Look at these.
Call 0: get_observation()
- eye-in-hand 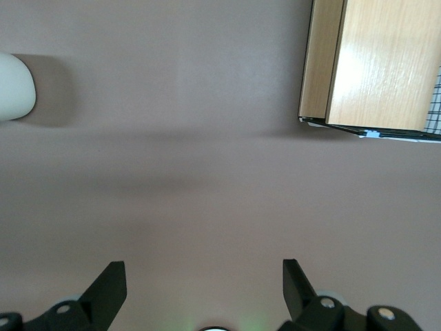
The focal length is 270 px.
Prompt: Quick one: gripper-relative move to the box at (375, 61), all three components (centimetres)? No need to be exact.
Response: right: 23; up: 18; forward: 26

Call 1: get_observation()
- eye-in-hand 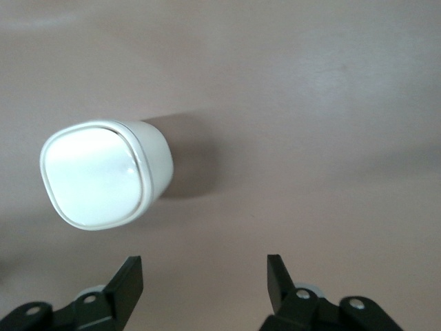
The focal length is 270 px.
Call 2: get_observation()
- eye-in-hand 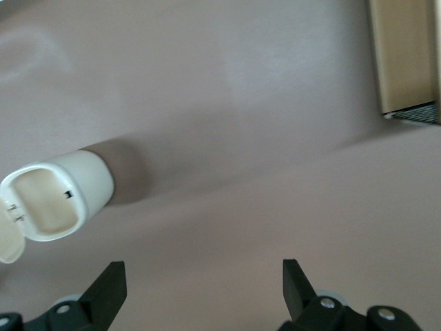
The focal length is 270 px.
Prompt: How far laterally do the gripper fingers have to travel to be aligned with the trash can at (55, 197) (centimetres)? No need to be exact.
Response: left: 29

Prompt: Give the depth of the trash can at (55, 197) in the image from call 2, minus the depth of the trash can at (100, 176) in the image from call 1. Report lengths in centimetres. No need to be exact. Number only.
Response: 16

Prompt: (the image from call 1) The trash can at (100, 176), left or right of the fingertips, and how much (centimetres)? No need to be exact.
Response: left: 14

